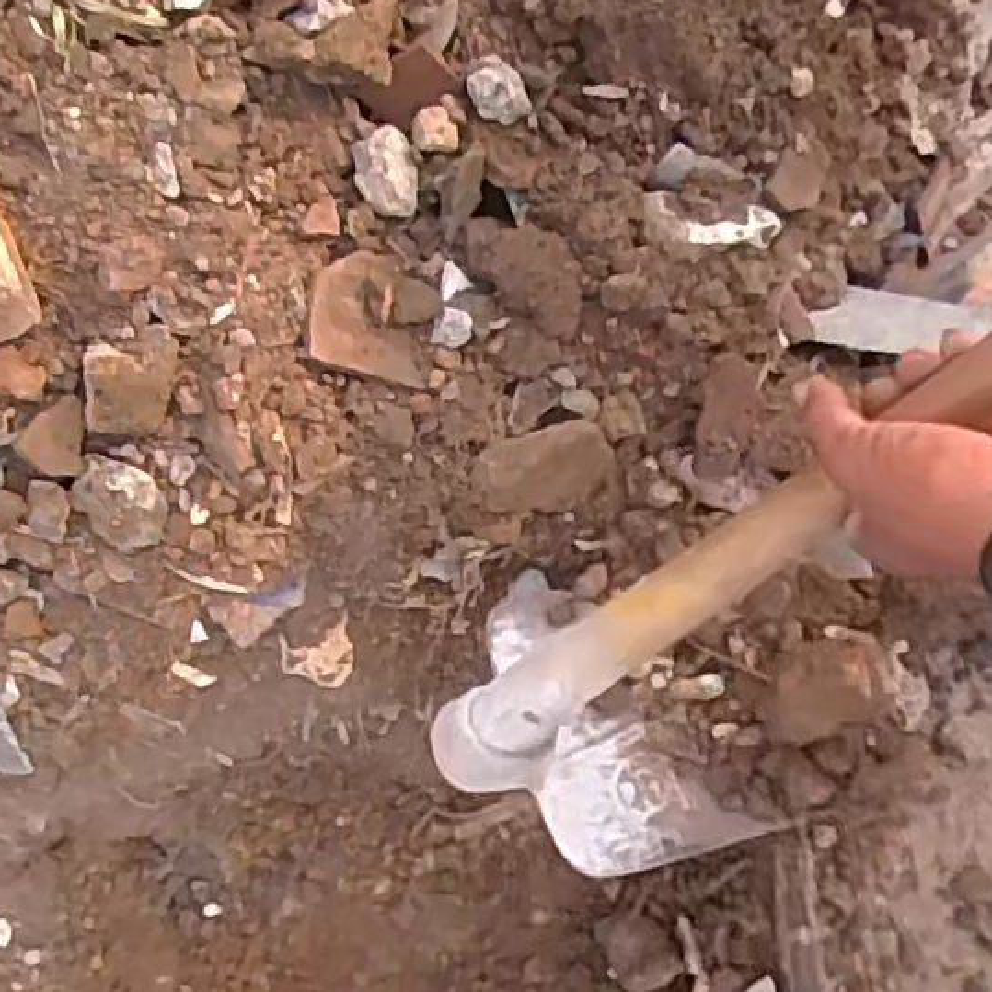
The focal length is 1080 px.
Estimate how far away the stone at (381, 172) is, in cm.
72.5
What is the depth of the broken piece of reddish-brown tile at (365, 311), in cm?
72.9
